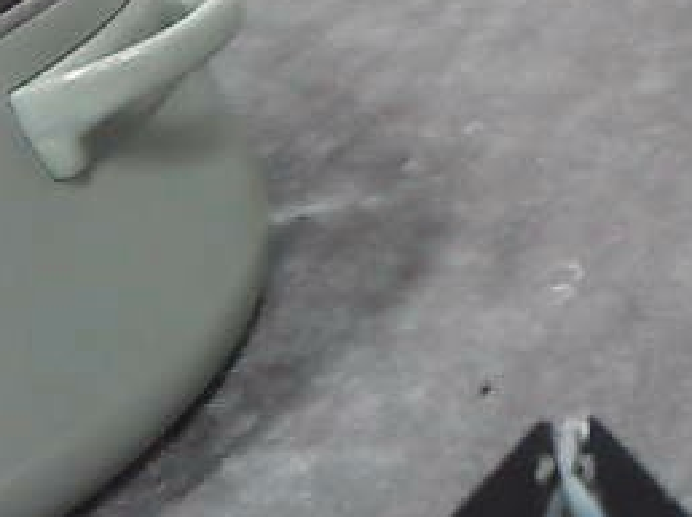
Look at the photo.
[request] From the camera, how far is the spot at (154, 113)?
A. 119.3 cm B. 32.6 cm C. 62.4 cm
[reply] B
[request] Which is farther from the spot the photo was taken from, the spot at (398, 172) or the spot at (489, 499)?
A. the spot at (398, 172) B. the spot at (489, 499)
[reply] A
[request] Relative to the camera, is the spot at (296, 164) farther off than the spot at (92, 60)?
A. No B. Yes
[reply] B
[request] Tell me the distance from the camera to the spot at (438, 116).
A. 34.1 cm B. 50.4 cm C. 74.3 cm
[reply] B
